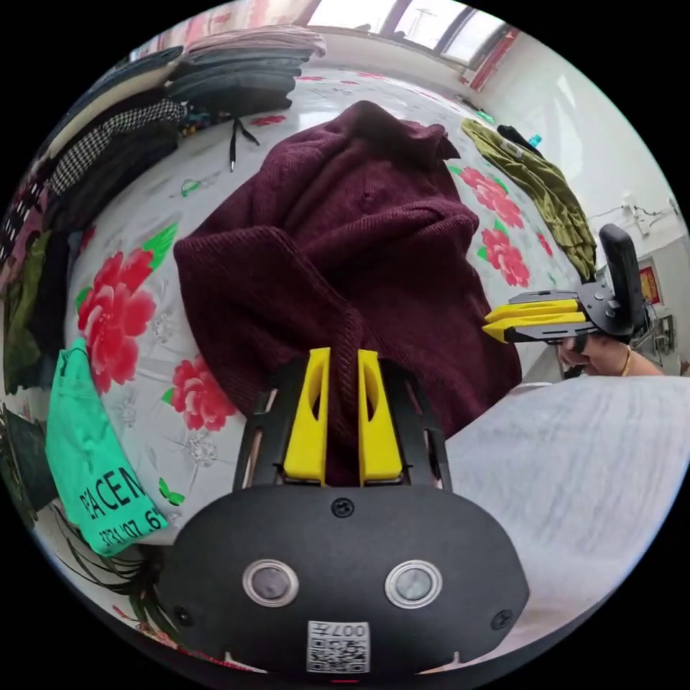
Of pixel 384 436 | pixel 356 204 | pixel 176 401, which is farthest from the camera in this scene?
pixel 356 204

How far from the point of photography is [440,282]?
0.201 meters

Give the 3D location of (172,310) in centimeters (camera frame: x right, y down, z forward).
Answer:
(-18.5, -4.3, 16.5)

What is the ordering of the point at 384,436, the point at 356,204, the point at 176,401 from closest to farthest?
the point at 384,436 → the point at 176,401 → the point at 356,204

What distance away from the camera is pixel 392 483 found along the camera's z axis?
60mm

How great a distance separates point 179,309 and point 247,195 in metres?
0.144

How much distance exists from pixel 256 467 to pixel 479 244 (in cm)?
38.0

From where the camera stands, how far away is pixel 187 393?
160 millimetres

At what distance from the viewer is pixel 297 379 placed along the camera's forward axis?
9.6 centimetres

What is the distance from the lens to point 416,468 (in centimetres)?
6.0

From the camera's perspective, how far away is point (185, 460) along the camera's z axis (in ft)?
0.480

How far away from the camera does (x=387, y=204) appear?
0.196 m

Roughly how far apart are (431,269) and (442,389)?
12.7 centimetres

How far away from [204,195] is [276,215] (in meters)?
0.138

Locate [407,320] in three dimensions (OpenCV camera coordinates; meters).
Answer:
(0.063, -0.030, 0.201)

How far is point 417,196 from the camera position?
21.1cm

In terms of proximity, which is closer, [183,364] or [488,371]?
[183,364]

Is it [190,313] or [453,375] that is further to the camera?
[453,375]

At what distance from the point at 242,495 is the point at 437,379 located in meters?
0.194

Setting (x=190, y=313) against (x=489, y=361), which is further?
(x=489, y=361)

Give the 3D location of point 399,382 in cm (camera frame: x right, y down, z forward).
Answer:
(2.6, 1.6, 9.7)

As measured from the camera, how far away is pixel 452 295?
0.685 ft

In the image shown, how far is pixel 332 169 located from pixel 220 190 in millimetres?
152
